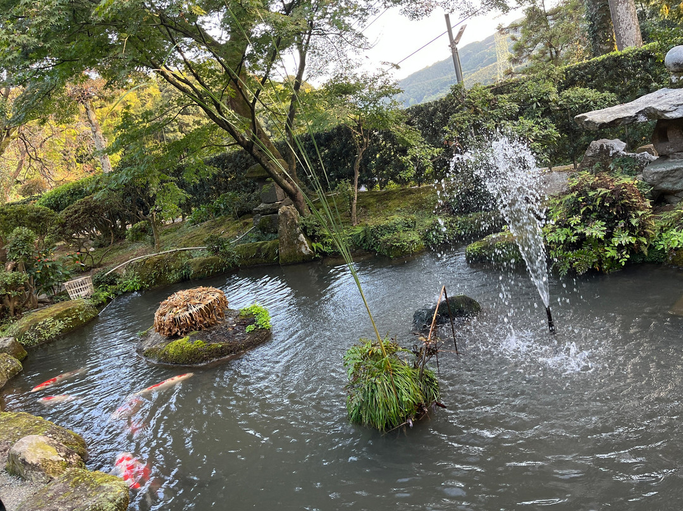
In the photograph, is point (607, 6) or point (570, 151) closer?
point (570, 151)

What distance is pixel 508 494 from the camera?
112 inches

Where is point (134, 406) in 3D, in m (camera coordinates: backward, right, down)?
(-5.16, -2.52, 1.84)

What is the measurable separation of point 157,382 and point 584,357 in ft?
17.0

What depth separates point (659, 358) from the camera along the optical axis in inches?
153

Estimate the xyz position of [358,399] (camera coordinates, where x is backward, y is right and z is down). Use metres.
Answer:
(-3.79, 0.15, 1.29)

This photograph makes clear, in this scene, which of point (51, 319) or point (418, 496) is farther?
point (51, 319)

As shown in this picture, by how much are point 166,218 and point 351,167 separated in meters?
6.34

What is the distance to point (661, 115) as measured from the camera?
6.39m

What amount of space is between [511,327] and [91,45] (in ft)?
28.1

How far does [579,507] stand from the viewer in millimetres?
2635

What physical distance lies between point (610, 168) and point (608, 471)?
693 centimetres

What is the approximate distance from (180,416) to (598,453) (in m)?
4.06

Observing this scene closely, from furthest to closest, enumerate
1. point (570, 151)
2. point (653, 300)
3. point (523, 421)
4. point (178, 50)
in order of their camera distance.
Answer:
point (570, 151)
point (178, 50)
point (653, 300)
point (523, 421)

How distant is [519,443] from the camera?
3281mm

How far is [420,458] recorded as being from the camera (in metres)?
3.34

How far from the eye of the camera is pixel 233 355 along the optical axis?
242 inches

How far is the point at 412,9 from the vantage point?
1202 cm

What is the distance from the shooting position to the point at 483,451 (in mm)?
3279

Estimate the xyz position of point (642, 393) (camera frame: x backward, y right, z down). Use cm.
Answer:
(-352, 250, 115)

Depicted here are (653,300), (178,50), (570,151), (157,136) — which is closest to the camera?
(653,300)

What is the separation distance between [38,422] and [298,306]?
160 inches

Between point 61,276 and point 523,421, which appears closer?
point 523,421
